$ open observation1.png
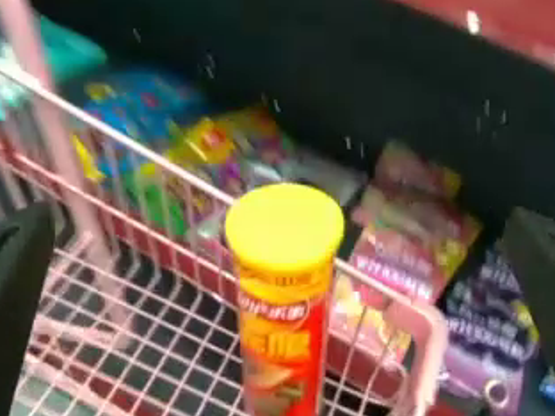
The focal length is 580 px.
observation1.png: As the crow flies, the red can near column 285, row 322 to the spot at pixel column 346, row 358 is 0.300m.
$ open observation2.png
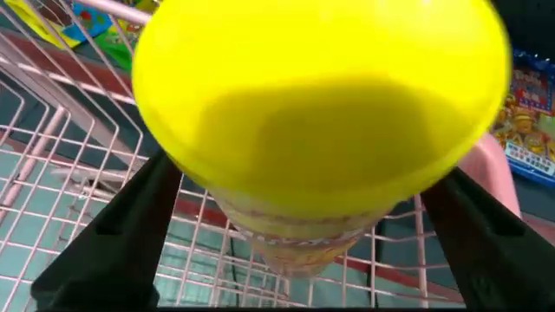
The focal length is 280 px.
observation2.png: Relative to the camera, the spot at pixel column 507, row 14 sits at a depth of 0.434m.
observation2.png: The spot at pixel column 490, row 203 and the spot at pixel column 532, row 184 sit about 0.435m from each other.
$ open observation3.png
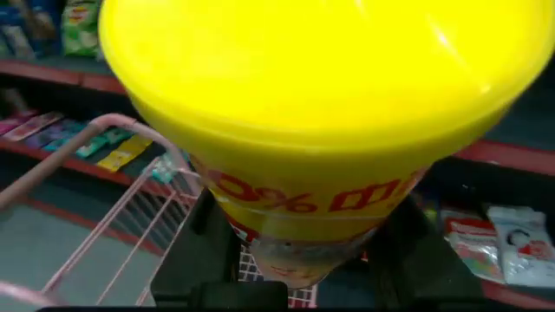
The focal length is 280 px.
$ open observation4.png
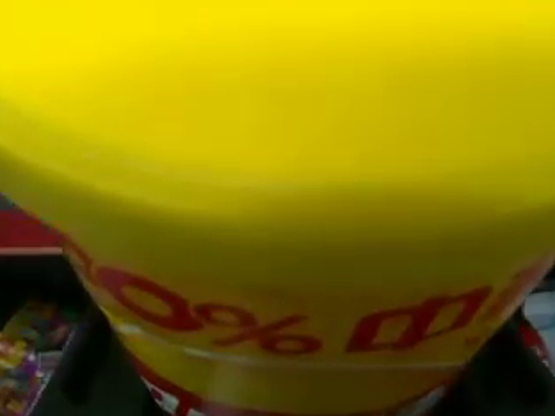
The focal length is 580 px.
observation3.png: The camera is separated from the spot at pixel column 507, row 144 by 0.524m.
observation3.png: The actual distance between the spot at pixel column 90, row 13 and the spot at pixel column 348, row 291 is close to 1.292m.
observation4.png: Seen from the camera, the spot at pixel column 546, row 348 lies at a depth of 0.794m.
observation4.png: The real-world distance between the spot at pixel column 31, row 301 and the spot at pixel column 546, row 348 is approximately 0.784m.
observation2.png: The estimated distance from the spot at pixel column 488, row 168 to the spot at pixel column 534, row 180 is 0.346m.
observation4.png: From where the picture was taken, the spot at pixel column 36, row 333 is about 0.859m away.
